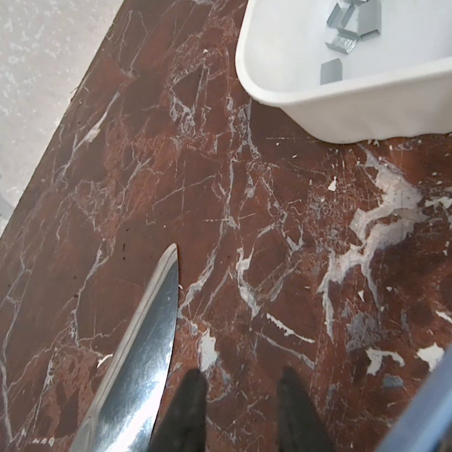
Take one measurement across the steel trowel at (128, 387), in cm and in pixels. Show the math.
True size: about 3.9 cm
Edges: (105, 376), (160, 402)
Size in pixels = sqrt((160 - 105)^2 + (402 - 376)^2) = 61 px
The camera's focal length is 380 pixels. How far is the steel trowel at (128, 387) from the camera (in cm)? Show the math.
Depth = focal length * true size / size in pixels = 380 * 3.9 / 61 = 24.3 cm
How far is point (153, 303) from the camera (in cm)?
26.3
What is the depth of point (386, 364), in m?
0.172
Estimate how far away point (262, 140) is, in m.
0.275
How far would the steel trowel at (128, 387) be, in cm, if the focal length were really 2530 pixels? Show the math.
Depth = focal length * true size / size in pixels = 2530 * 3.9 / 61 = 161.8 cm
